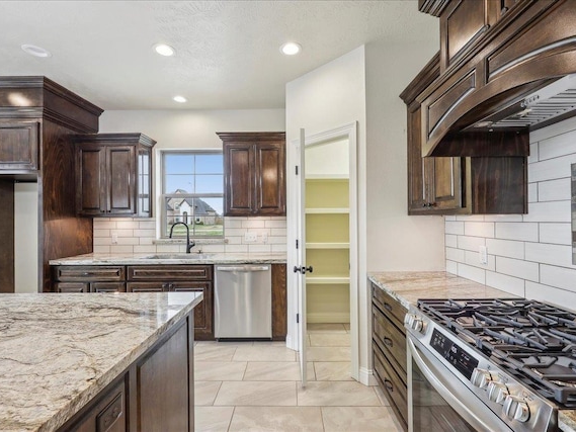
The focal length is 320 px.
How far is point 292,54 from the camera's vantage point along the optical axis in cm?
289

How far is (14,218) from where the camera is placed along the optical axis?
3.76 metres

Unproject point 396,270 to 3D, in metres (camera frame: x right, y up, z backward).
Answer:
(0.89, -0.45, -2.67)

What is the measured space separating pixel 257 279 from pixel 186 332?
71.3 inches

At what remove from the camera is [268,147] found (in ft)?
12.4

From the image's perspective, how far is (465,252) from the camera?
2.41 metres

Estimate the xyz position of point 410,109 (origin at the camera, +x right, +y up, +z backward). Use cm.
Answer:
(96, 84, -255)

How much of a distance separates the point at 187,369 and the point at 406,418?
1.28m

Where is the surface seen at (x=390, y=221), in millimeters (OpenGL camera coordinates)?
(845, -42, -2684)

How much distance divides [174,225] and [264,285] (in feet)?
4.82

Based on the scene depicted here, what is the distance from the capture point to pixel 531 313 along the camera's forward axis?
1454 millimetres

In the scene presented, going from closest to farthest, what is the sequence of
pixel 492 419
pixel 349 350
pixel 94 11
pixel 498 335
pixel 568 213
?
pixel 492 419, pixel 498 335, pixel 568 213, pixel 94 11, pixel 349 350

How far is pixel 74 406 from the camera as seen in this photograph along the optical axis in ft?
2.56

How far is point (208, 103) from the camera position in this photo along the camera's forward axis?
408cm

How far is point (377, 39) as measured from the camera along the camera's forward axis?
2639 millimetres

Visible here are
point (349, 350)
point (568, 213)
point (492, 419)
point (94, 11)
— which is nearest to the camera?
point (492, 419)

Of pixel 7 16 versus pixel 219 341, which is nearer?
pixel 7 16

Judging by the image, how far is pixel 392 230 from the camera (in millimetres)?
2680

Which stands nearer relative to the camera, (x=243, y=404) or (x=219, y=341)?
(x=243, y=404)

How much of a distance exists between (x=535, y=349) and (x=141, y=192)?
156 inches

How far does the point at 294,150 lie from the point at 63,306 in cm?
240

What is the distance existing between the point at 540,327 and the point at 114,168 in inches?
162

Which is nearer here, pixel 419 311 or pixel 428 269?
pixel 419 311
